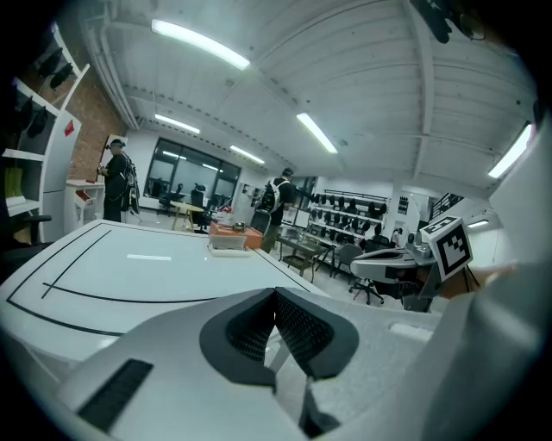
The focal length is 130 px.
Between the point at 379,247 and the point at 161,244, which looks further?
the point at 379,247

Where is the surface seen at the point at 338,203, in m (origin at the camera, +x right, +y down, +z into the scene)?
(1.596, -0.459, 3.093)

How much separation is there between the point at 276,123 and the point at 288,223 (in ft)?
7.920

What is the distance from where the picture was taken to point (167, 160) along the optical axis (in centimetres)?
355.4

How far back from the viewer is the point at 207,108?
2226 mm

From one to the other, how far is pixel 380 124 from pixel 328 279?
9.838 feet

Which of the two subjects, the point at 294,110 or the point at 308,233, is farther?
the point at 308,233

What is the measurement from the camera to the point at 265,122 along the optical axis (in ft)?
8.352

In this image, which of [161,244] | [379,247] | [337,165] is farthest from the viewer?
[337,165]

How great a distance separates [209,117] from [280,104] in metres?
1.947

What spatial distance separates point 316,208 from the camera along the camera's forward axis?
3.478 m

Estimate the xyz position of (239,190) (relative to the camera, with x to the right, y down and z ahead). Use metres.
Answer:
(-1.394, -1.200, 4.852)

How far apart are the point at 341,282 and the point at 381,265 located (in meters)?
2.751

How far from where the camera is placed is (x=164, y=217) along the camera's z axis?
335.9 centimetres

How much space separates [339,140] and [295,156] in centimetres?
204.7

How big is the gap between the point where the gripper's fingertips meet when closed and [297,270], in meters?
2.569

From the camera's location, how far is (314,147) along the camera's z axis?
305.0 centimetres

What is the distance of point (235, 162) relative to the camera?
190.80 inches

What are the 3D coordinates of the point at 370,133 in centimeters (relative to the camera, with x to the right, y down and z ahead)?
(174.7, -163.9, 180.5)

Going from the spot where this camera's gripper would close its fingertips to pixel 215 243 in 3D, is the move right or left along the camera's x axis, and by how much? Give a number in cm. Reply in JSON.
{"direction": "left", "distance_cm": 25.9}

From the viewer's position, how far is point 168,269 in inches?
11.02

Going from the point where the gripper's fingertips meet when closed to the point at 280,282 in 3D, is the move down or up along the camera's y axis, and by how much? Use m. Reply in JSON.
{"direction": "down", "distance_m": 0.146}

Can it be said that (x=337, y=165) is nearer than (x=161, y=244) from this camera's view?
No

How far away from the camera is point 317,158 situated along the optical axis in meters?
3.552

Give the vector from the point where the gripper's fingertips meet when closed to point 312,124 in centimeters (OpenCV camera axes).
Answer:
(59.5, -163.7, 167.2)

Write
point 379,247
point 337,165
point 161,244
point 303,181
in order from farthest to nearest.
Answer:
point 303,181
point 337,165
point 379,247
point 161,244

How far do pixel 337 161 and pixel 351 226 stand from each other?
6.023ft
